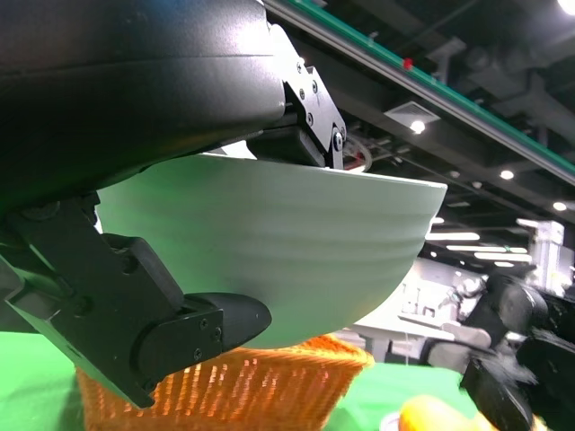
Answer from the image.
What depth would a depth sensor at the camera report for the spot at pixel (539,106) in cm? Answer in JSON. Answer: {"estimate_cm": 351.0}
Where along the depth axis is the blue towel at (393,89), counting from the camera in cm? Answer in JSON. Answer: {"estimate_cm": null}
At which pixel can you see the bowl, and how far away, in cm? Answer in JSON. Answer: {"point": [296, 242], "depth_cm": 11.2}
